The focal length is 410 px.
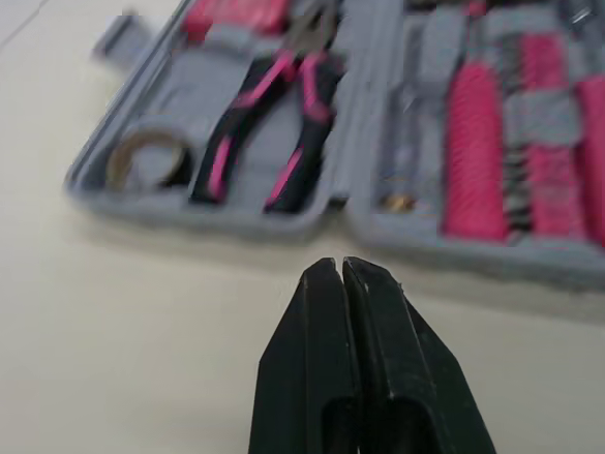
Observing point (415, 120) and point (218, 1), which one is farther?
point (218, 1)

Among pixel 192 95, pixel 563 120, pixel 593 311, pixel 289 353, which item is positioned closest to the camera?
pixel 289 353

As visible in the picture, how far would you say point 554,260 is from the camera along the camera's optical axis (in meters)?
0.136

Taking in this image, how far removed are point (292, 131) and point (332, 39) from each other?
0.067m

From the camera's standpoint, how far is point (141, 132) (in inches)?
7.42

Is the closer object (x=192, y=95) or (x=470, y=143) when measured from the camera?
(x=470, y=143)

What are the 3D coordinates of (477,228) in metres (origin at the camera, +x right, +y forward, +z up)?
(0.061, 0.141, 0.000)

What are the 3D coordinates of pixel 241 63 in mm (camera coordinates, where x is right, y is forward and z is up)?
(-32, 214, 86)

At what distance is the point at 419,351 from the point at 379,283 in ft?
0.056

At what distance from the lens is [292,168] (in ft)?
0.547

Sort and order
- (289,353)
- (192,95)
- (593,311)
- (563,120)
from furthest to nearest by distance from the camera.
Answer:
(192,95) → (563,120) → (593,311) → (289,353)

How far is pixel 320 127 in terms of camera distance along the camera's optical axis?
0.579 feet

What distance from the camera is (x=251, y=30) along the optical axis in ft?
0.745

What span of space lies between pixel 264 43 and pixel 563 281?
0.181 metres

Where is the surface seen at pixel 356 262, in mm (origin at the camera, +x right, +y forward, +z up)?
(12, 87, -8)

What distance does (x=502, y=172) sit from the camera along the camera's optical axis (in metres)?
0.160

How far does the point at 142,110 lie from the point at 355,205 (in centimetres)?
12.2

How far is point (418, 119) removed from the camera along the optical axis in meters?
0.182

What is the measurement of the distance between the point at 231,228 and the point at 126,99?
0.098m

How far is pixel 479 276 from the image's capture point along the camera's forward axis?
14.9cm

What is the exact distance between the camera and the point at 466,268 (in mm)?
148

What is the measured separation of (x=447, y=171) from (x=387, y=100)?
4.7 cm

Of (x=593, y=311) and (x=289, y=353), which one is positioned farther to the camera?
(x=593, y=311)
